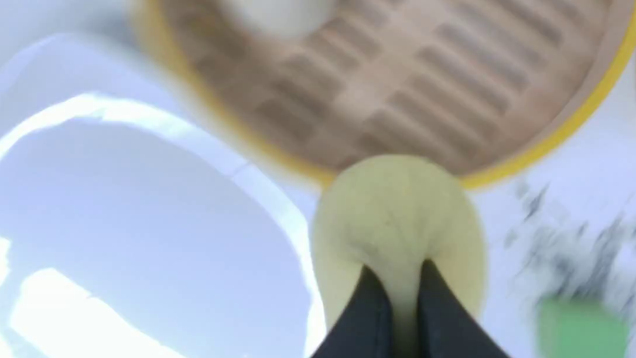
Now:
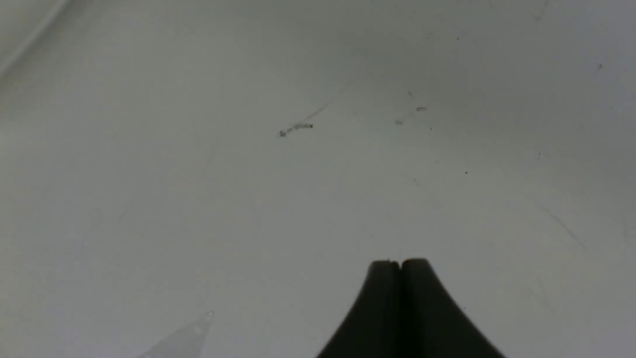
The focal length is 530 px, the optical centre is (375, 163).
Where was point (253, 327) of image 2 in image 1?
out of view
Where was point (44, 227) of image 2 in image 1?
out of view
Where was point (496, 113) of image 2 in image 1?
out of view
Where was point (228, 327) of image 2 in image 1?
out of view
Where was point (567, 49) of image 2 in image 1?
out of view
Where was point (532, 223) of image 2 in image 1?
out of view
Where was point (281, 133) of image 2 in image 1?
out of view
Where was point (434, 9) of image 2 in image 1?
out of view
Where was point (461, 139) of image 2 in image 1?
out of view
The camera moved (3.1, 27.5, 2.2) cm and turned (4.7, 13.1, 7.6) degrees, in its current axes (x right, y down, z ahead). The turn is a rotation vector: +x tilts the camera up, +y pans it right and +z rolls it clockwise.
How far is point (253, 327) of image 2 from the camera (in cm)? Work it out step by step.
Match in image 1: out of view, so can't triangulate
Depth: about 25.6 cm
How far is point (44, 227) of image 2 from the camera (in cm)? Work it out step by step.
Match in image 1: out of view, so can't triangulate
Depth: about 24.2 cm
